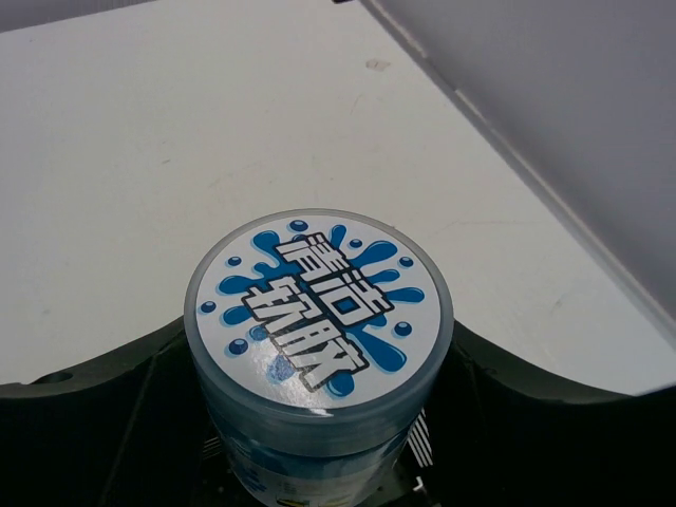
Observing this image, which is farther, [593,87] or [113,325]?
[593,87]

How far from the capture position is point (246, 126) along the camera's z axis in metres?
0.490

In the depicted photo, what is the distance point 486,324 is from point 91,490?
0.357 meters

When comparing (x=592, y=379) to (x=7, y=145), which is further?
(x=7, y=145)

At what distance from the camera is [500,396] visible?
72mm

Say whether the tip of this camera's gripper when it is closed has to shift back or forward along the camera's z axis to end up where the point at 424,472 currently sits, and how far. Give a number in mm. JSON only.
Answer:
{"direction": "forward", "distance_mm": 85}

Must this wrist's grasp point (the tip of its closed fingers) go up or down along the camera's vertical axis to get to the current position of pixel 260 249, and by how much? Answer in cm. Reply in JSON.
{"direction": "up", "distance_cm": 1.9}

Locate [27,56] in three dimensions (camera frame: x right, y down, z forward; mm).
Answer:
(-405, -266, 535)

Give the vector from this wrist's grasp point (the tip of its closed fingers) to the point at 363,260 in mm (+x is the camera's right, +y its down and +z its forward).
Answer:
(13, -16, -44)

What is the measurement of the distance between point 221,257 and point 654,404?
8.9 cm

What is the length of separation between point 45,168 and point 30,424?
0.493 metres

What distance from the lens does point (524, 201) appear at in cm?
45.5

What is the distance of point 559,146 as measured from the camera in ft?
1.496

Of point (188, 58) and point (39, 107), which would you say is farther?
point (188, 58)

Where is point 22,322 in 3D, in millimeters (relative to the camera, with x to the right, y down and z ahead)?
(-277, 55, 358)

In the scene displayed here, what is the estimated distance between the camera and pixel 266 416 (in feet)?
0.251

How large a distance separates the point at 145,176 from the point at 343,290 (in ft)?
1.371

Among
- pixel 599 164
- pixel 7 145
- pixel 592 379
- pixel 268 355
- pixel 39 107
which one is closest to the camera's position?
pixel 268 355

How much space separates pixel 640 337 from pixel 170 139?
0.527 metres

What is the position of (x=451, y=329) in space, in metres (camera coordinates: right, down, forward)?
(0.025, 0.016, 0.093)

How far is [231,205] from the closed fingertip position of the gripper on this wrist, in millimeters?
310

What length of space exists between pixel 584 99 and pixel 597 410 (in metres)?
0.458

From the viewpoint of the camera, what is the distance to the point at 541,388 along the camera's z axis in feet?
0.238

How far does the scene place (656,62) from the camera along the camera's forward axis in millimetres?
339

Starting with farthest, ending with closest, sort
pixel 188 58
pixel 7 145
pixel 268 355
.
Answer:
pixel 188 58
pixel 7 145
pixel 268 355

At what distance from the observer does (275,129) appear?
48.9 cm

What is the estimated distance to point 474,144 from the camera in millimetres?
495
